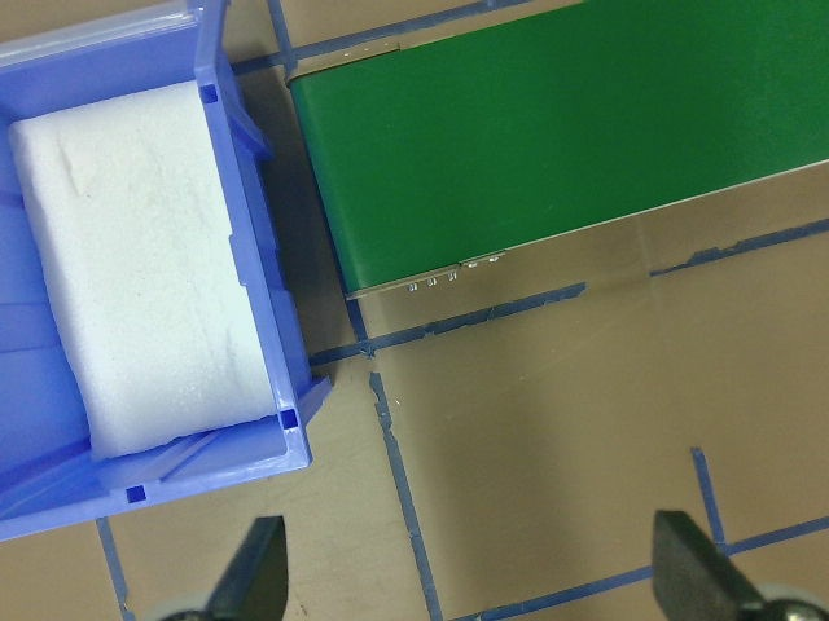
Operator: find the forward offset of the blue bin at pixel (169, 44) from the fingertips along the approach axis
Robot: About 270mm.
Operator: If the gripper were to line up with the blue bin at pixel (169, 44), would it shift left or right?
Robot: Left.
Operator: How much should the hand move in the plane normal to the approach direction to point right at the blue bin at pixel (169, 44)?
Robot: Left: 182mm, then up: 213mm.
